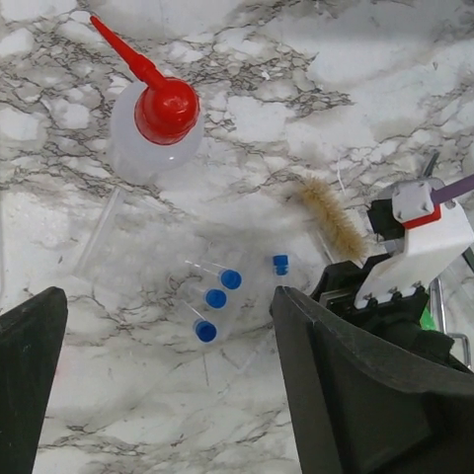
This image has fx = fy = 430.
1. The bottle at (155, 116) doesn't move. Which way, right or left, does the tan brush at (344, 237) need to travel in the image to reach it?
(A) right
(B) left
(B) left
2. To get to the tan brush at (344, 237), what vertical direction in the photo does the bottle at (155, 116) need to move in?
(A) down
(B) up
(A) down
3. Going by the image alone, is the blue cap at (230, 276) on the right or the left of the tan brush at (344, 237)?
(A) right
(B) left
(B) left
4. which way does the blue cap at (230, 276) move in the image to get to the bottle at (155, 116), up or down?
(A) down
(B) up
(B) up
